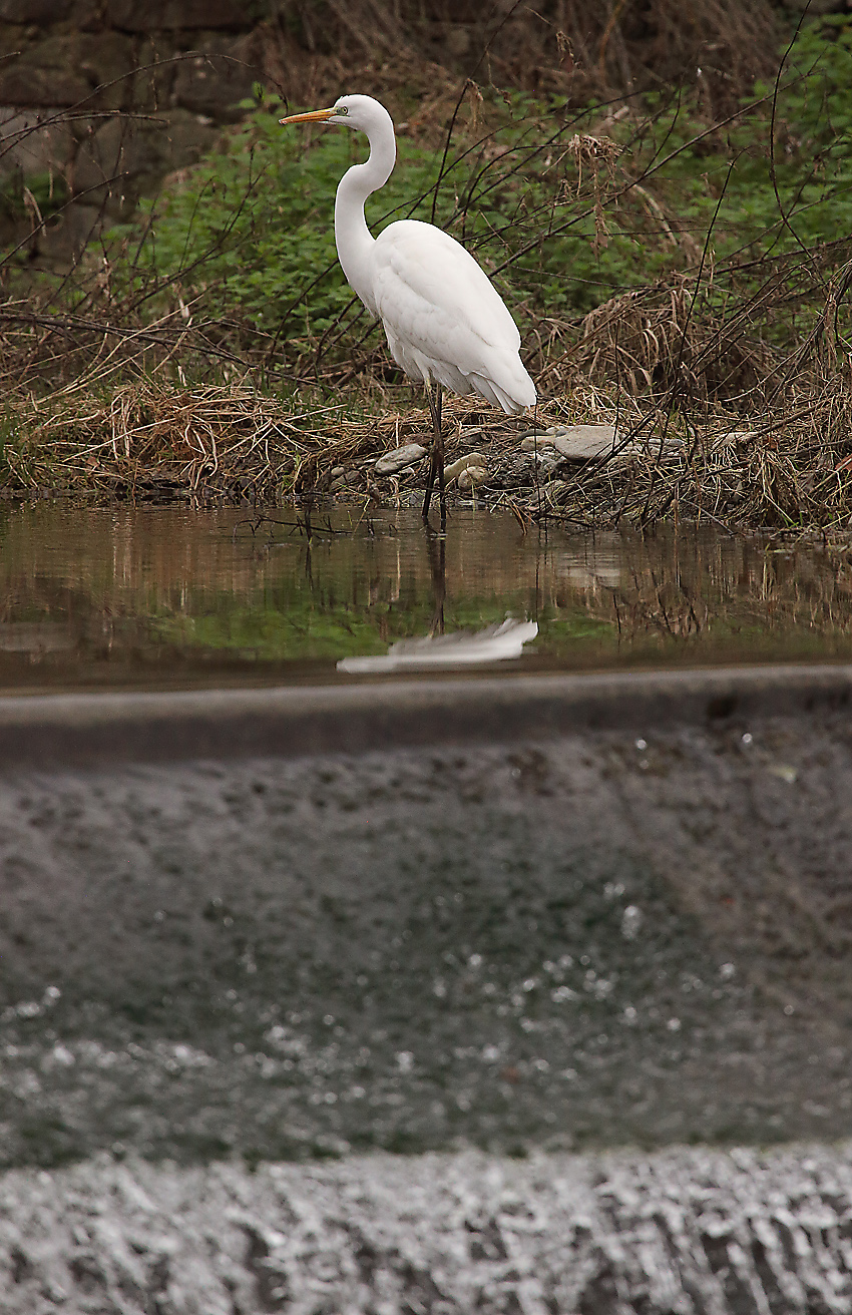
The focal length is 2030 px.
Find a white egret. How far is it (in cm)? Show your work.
Position in the image: (422, 290)
Edges: (332, 108), (442, 518)
Span in pixels = √((442 − 332)² + (518 − 108)²) = 424 px
Physical span ≈ 92.4 cm
Distance from the camera = focal length × physical span / span in pixels = 2030 × 92.4 / 424 = 442.4 cm
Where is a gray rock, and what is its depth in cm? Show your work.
Position in the image: (574, 441)
Edges: (521, 442), (616, 441)
Span in pixels = √((616 − 521)² + (442 − 441)²) = 95 px
Physical span ≈ 20.9 cm
Distance from the camera = focal length × physical span / span in pixels = 2030 × 20.9 / 95 = 446.6 cm
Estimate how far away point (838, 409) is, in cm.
387.8
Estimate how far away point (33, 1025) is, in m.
2.293
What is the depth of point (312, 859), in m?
2.379
